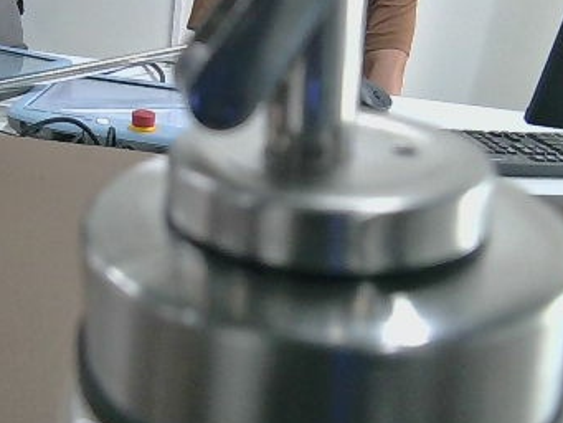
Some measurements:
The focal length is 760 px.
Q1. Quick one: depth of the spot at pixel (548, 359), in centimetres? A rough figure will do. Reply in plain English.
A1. The camera sees the spot at pixel (548, 359) at a depth of 25 centimetres.

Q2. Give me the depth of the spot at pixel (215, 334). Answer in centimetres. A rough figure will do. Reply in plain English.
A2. The z-distance from the camera to the spot at pixel (215, 334) is 18 centimetres.

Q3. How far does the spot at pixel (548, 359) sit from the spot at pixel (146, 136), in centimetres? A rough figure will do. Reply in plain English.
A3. In the real scene, the spot at pixel (146, 136) and the spot at pixel (548, 359) are separated by 68 centimetres, point to point.

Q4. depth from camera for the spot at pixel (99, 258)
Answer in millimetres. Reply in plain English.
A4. The estimated depth of the spot at pixel (99, 258) from the camera is 199 millimetres.

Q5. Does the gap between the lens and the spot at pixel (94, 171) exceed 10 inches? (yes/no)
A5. yes

